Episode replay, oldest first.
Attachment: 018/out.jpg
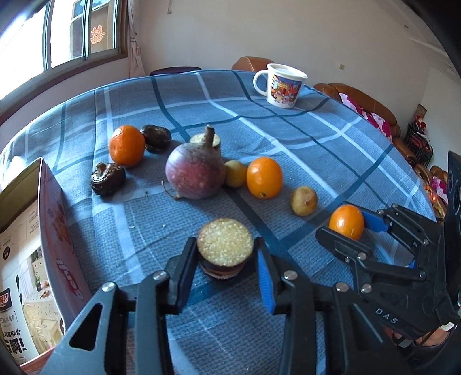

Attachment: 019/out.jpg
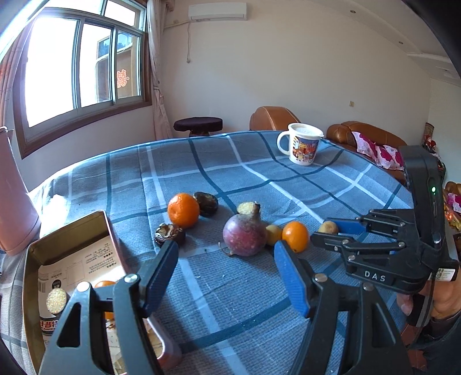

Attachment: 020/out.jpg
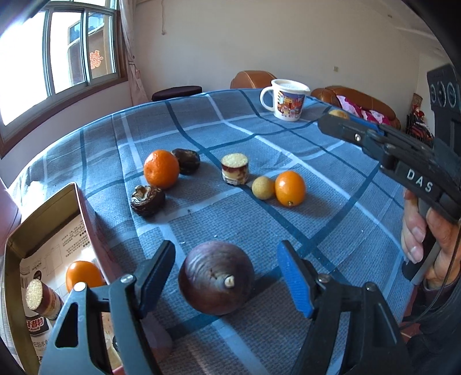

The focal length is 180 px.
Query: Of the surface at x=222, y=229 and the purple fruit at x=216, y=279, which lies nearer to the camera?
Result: The purple fruit at x=216, y=279.
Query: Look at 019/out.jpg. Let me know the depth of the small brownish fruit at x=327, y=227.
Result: Approximately 17.7 centimetres.
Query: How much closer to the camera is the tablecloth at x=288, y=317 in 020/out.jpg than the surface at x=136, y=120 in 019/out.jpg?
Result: 158.4 centimetres.
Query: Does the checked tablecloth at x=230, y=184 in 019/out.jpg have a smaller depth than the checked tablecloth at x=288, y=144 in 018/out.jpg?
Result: No.
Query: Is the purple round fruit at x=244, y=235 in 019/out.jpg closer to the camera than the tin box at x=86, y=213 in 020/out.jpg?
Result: No.
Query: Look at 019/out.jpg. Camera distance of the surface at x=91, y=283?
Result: Approximately 14.7 centimetres.
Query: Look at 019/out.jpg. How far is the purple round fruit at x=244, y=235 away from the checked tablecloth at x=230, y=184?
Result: Approximately 17.6 centimetres.
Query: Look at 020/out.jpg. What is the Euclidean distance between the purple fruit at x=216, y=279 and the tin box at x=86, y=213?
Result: Approximately 13.3 centimetres.
